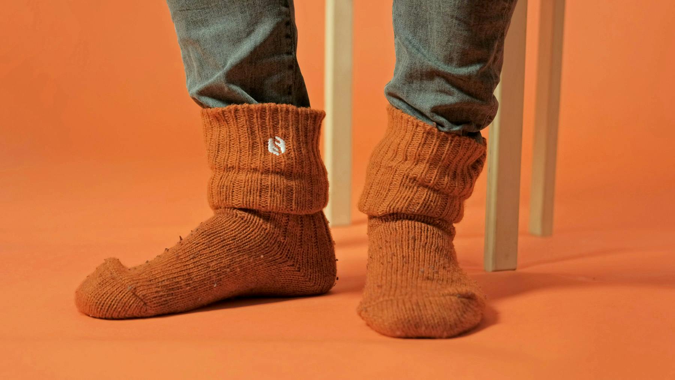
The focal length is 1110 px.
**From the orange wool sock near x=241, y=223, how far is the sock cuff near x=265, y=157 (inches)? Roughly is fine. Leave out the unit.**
3

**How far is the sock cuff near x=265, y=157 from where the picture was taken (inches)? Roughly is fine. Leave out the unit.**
45

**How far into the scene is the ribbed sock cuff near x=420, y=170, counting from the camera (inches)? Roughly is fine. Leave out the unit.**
45

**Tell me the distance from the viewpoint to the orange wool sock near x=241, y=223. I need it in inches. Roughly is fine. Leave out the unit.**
46

